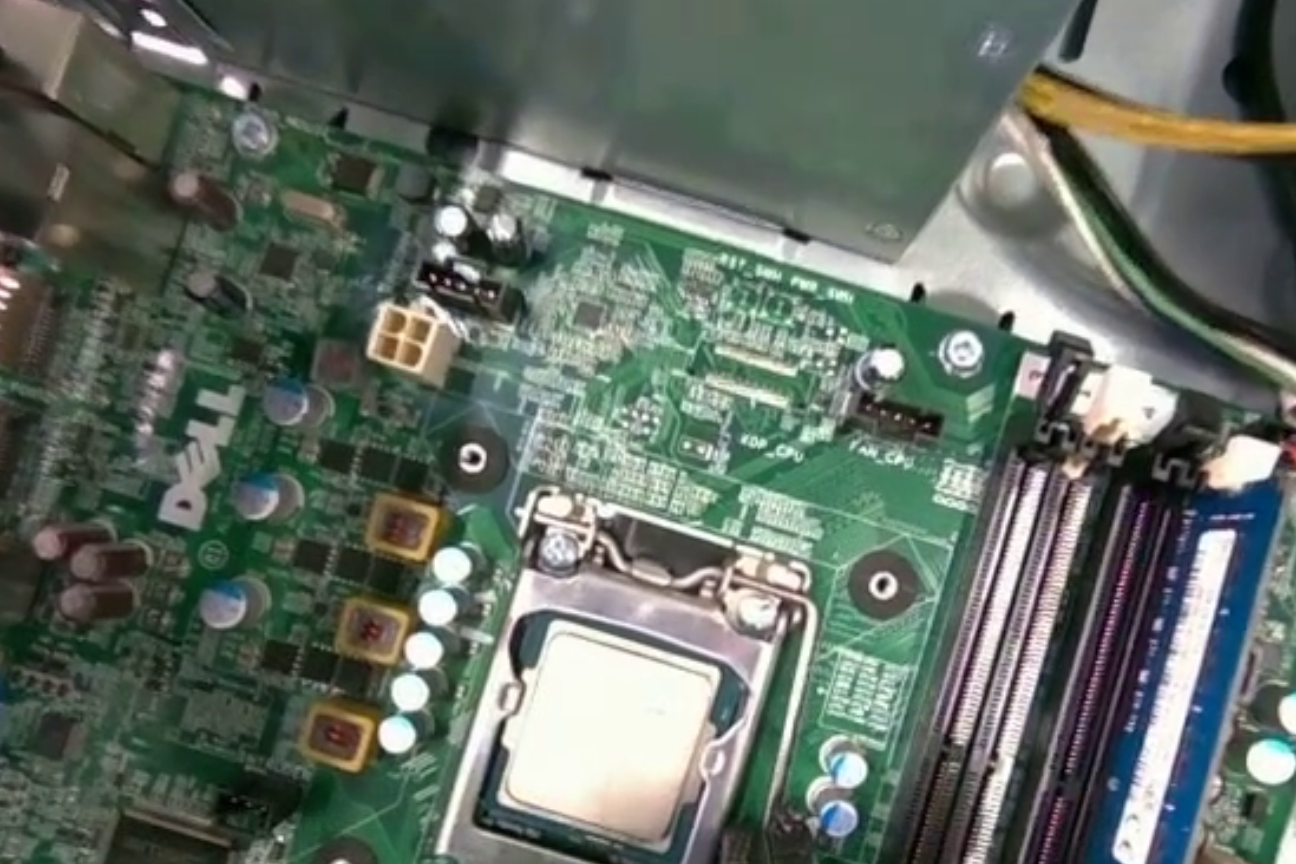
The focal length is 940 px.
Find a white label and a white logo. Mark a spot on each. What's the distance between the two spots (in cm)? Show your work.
White label: at (1214, 548), depth ~ 14.6 cm
White logo: at (185, 501), depth ~ 16.4 cm
Gap across the image ~ 17.3 cm
Depth gap = 16.4 - 14.6 = 1.8 cm
Straight-line distance = sqrt(gap across the image**2 + depth gap**2) = sqrt(17.3**2 + 1.8**2) = 17.4 cm
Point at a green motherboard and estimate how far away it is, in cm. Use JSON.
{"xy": [657, 371], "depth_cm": 16.7}
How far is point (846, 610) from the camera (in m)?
0.165
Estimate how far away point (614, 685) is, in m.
0.159
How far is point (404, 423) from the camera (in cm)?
16.6
